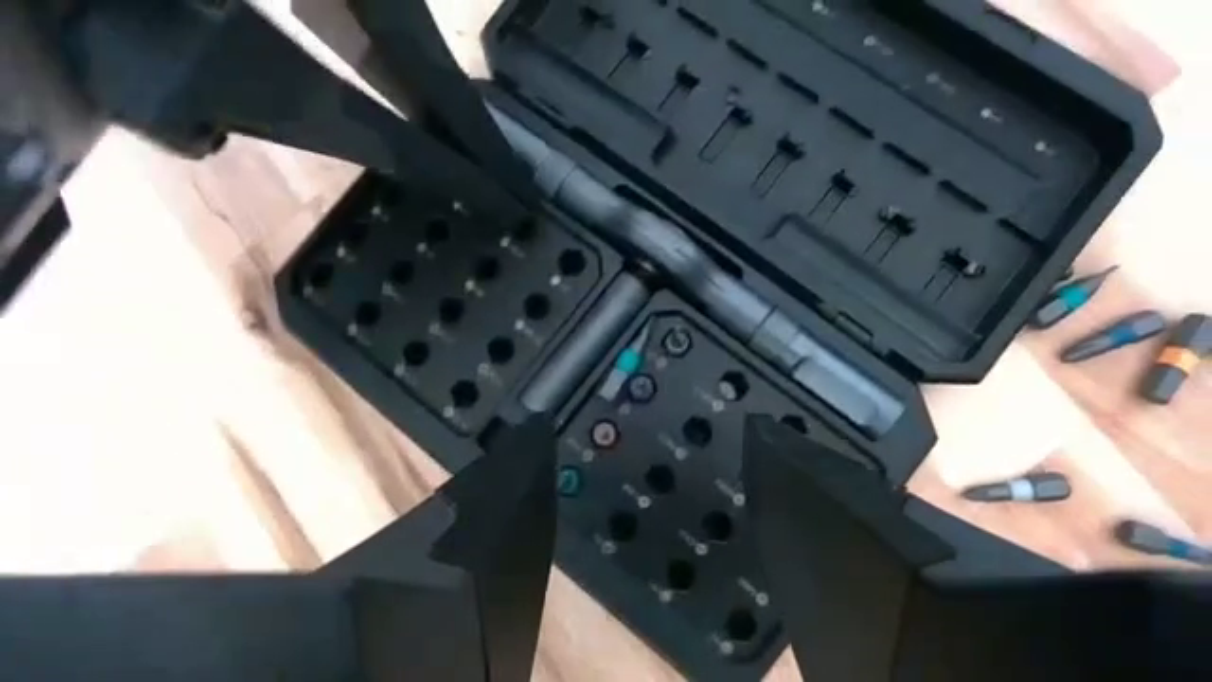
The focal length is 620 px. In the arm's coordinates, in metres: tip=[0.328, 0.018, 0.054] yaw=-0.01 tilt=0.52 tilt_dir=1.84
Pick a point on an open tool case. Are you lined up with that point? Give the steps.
Open tool case: pixel (720, 285)
Going straight down, the gripper lands at: (676, 442)
Gap right in the picture ≈ 0.012 m
Gap up in the picture ≈ 0.040 m
Picture right, in the arm's axes = (cos(yaw), sin(yaw)) = (cos(-0.01), sin(-0.01)) = (1.000, -0.010)
Picture up, in the arm's axes = (-sin(yaw), cos(yaw)) = (0.010, 1.000)
Move = gap right · picture right + gap up · picture up = 0.012 · (1.000, -0.010) + 0.040 · (0.010, 1.000) = (0.012, 0.040) m
Target = tip + move = (0.328, 0.018) + (0.012, 0.040) = (0.340, 0.058) m
Length of the move = √(0.012² + 0.040²) = 0.042 m
Lined up (within 0.02 m)? 0.042 ≥ 0.02, so no
